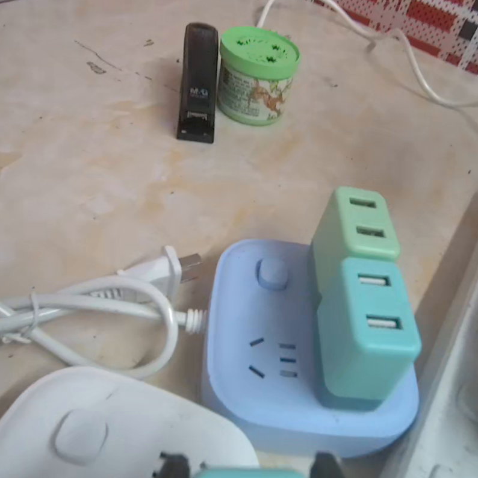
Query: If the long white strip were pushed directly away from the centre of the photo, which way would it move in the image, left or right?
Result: right
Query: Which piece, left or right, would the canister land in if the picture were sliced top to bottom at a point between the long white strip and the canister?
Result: left
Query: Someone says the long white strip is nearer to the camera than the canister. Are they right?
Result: yes
